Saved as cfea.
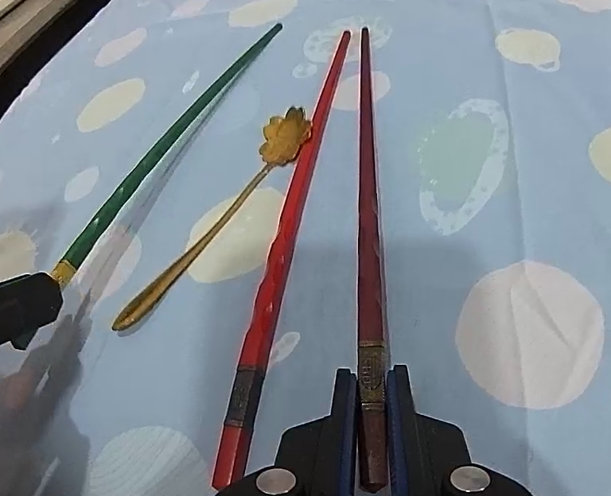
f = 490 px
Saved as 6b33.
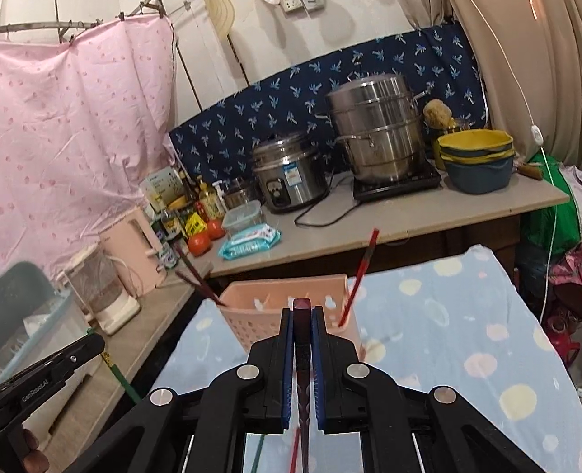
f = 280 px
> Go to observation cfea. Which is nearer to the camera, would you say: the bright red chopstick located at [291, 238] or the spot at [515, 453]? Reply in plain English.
The spot at [515, 453] is the nearer one.
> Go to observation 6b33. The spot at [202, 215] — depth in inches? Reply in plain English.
The camera is 46.5 inches from the spot at [202, 215].
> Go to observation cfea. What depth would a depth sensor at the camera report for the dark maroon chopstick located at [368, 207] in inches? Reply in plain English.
The depth is 7.0 inches.
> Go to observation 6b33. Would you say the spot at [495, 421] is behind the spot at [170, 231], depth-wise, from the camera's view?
no
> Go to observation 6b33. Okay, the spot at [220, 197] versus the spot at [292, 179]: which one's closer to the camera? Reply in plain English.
The spot at [292, 179] is nearer the lens.
